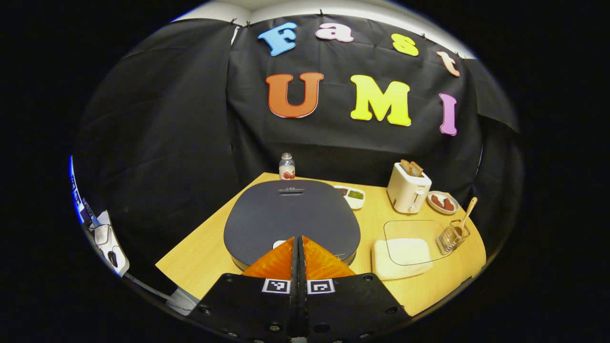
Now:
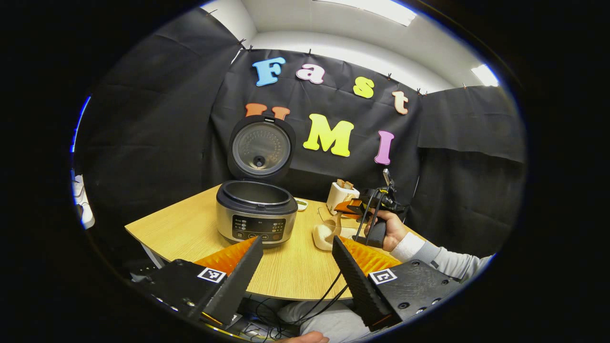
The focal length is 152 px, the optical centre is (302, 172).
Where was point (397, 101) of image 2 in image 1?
[446, 62]
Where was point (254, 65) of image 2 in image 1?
[260, 36]
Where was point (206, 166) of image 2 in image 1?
[238, 156]
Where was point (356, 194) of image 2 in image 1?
[429, 185]
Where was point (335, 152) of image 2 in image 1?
[393, 121]
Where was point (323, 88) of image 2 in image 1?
[357, 46]
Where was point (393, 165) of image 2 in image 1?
[458, 137]
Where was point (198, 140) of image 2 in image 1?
[221, 131]
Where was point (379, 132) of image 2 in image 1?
[440, 95]
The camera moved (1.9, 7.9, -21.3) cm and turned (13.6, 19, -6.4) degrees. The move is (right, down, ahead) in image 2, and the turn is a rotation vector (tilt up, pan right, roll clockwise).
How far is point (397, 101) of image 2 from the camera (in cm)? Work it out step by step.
Same point in image 1: (446, 62)
Lens distortion: too large to triangulate
Depth: about 97.3 cm
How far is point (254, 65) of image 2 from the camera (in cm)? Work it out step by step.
Same point in image 1: (260, 36)
Lens distortion: too large to triangulate
Depth: about 87.3 cm
